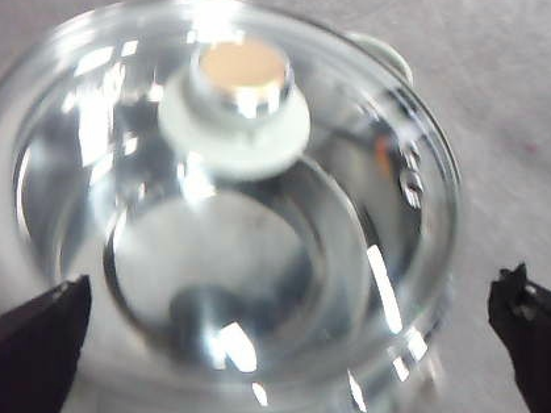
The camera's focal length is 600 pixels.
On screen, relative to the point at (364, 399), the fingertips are higher.
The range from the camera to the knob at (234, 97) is 25 cm.
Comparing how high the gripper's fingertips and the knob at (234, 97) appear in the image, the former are lower.
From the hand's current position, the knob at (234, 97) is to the left.
